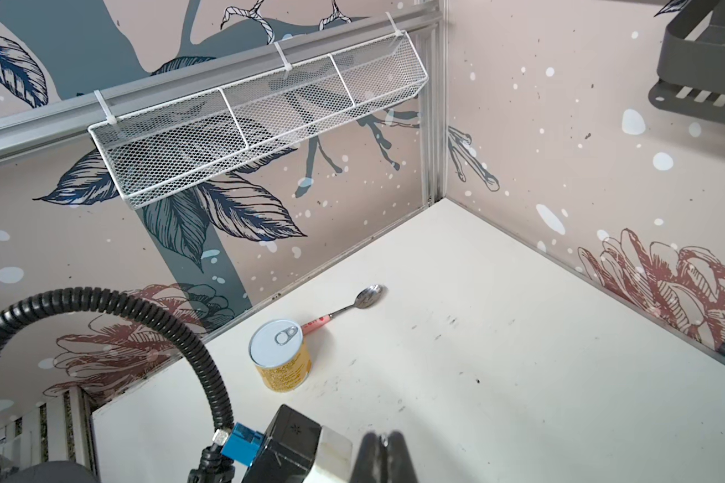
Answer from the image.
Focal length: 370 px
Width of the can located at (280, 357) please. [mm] around 70mm
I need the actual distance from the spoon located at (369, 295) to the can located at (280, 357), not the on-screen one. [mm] around 187mm
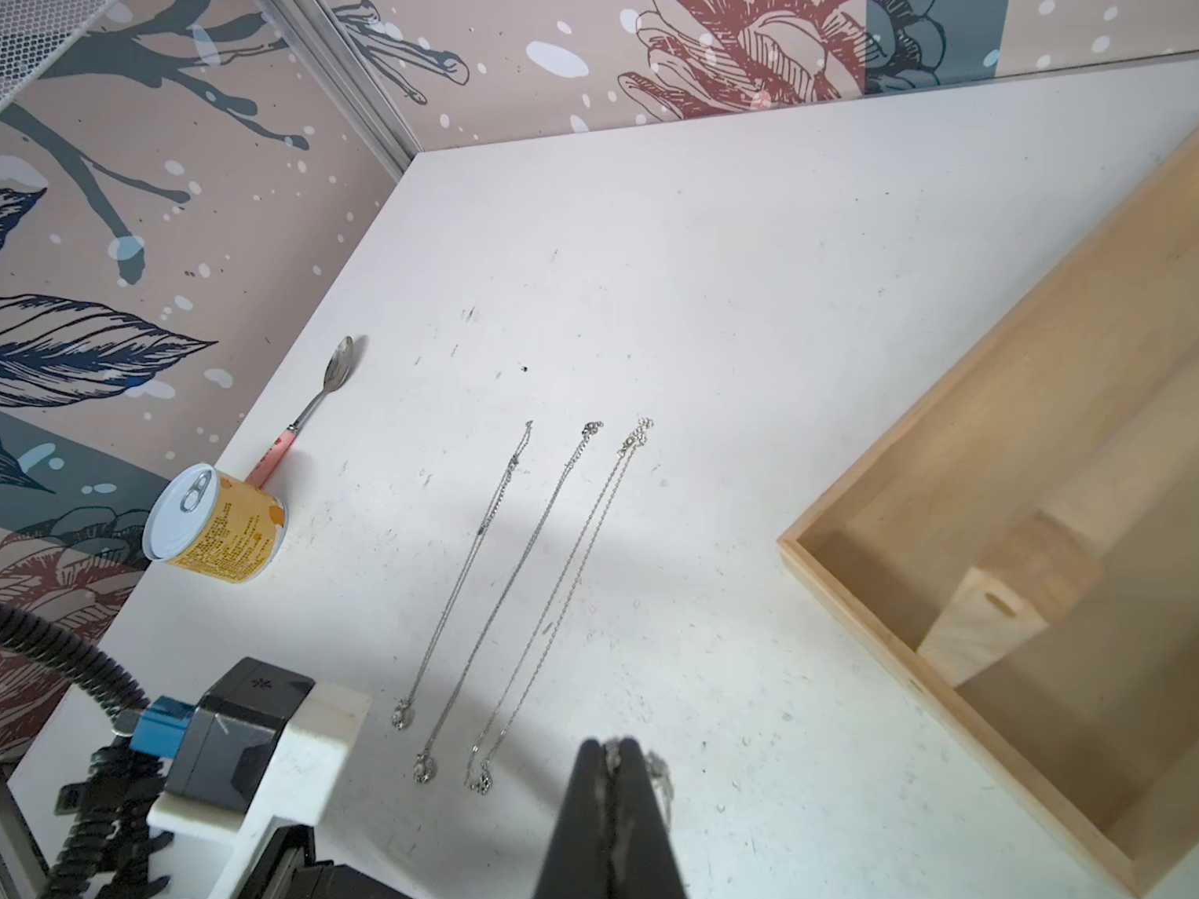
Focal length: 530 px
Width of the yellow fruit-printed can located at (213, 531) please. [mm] around 98mm
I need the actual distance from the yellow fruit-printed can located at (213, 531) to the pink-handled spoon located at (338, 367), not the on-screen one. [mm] around 177mm
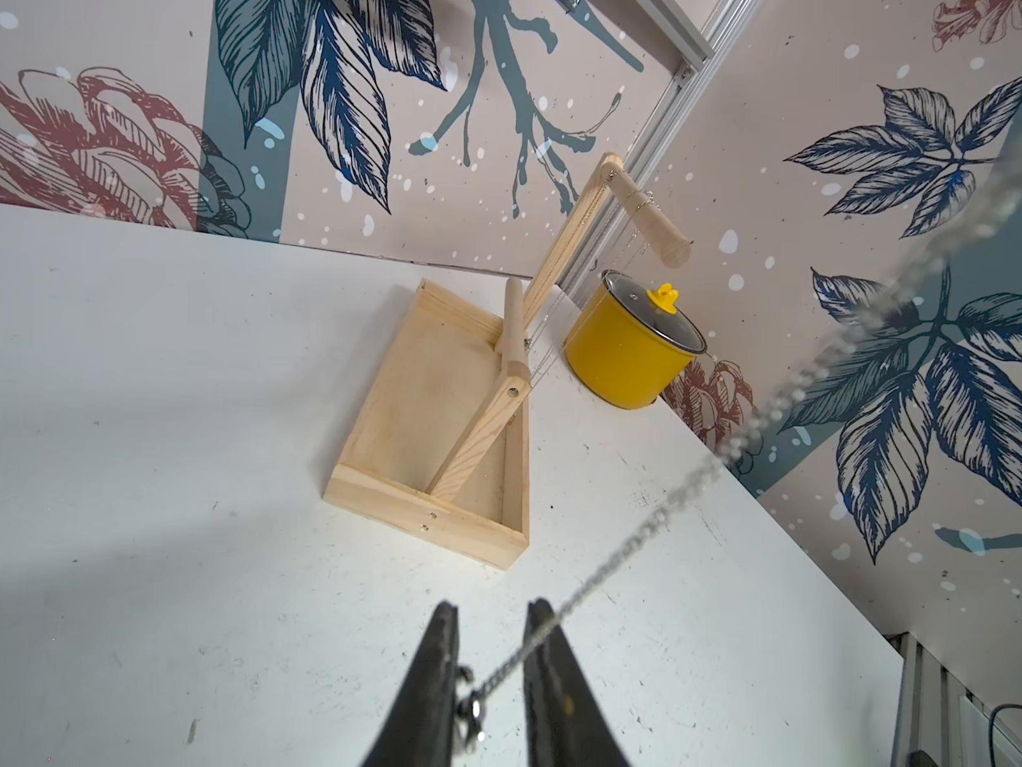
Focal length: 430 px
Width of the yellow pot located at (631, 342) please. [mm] around 168mm
